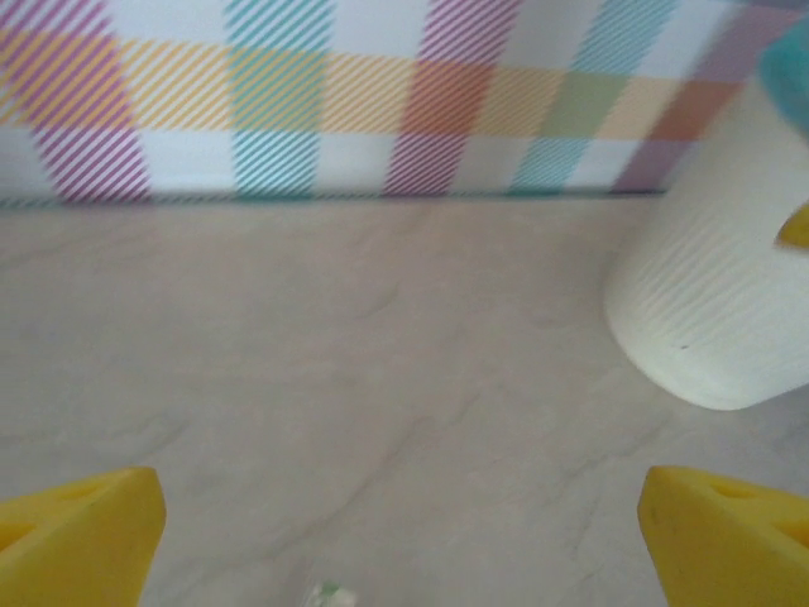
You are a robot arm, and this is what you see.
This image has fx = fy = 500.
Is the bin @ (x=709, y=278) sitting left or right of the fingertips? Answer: Right.
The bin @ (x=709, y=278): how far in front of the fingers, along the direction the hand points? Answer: Roughly 32.9 cm.
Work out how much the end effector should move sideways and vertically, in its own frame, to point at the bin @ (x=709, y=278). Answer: 27.4 cm right, 9.6 cm down.
